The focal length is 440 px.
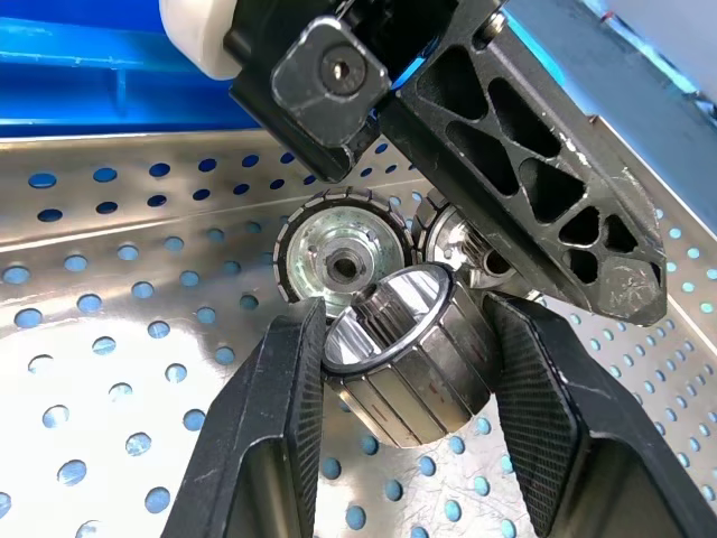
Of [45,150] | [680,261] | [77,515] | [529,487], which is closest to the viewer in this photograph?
[529,487]

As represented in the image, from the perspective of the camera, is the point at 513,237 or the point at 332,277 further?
the point at 332,277

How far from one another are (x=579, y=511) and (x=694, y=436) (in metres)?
0.171

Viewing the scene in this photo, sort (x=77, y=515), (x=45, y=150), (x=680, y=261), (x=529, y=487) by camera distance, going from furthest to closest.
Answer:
(x=680, y=261)
(x=45, y=150)
(x=77, y=515)
(x=529, y=487)

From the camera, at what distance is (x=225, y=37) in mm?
83

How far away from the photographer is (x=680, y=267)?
248 millimetres

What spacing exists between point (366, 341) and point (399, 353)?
0.041 ft

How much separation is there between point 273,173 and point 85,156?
2.34 inches

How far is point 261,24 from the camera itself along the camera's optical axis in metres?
0.078

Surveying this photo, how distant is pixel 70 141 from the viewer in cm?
12.2

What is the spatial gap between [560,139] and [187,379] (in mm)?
108

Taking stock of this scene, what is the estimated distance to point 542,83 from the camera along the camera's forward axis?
0.243ft

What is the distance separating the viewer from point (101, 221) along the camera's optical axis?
0.134 meters

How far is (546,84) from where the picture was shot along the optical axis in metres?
0.074

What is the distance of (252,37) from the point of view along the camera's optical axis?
0.079 metres

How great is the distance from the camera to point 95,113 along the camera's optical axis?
0.398ft

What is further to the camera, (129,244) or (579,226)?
(129,244)

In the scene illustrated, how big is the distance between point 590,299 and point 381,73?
60 mm

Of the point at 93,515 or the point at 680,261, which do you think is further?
the point at 680,261

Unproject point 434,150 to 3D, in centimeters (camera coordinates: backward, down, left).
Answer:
(-8.3, -2.2, -1.5)

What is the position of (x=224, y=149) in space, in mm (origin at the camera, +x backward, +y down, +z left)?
(-147, -41, 43)

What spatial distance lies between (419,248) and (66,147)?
0.333ft

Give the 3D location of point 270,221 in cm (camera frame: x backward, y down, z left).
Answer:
(-16.1, -1.8, 3.0)
